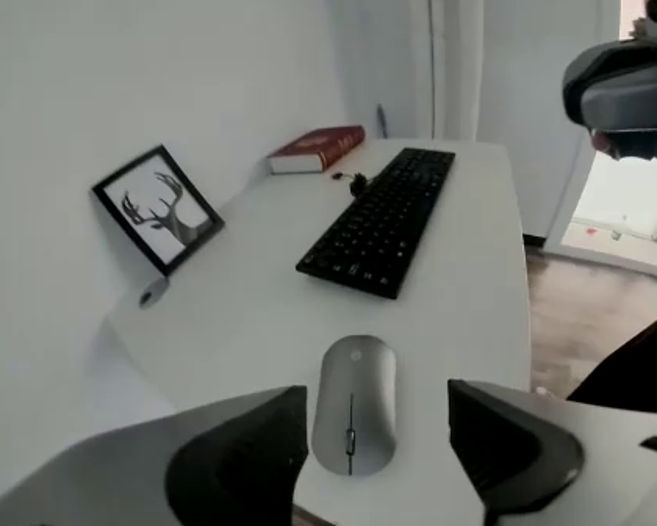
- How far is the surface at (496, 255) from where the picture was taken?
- around 24.5 cm
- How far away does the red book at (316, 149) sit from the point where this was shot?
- around 55.2 cm
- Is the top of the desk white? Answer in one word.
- Yes
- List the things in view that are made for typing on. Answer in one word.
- Keyboard
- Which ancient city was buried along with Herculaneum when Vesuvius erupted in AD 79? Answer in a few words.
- The city of Pompeii
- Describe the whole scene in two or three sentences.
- A white desk stands against a pale wall, with a black keyboard, a grey mouse, a red book and a framed picture of a stag. Dark gripper fingers reach in from the bottom of the view. Beyond the desk there is a wood-look floor and a bright opening.
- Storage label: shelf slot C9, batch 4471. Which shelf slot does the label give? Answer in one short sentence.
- The label gives shelf slot C9.
